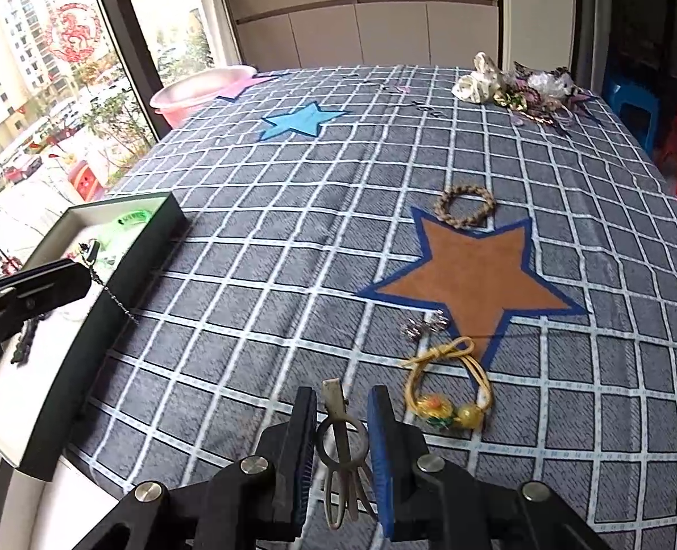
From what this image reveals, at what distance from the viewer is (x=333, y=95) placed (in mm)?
497

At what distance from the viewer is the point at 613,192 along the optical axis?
0.280 m

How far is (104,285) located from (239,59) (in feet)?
4.752

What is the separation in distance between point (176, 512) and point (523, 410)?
0.178 meters

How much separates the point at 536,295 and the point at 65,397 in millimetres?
349

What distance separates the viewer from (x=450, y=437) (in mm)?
164

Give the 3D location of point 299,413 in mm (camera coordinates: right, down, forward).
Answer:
(-12, 41, 98)

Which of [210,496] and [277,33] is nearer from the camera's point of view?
[210,496]

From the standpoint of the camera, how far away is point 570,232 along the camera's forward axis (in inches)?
9.75

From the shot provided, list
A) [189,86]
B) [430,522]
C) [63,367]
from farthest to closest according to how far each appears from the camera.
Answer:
[189,86] → [63,367] → [430,522]

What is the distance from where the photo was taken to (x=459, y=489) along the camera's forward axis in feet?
0.211

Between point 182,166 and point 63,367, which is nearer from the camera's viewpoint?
point 63,367

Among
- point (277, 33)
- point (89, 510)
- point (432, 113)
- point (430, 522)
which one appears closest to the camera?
point (430, 522)

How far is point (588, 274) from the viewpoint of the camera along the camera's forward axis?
21.7 centimetres

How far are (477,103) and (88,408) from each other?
1.861 feet

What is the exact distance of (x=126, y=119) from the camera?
3.474 ft

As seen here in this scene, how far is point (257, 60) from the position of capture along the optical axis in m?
1.370

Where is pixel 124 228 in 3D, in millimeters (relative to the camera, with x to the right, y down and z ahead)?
(-240, -57, 340)

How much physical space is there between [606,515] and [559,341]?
11.4cm

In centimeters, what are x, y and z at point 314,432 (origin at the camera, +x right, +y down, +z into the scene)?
(-0.7, 4.7, 9.7)

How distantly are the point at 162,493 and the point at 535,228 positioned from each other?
29.5 centimetres

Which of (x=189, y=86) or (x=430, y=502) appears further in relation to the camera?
(x=189, y=86)

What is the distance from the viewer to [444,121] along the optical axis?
0.396 m
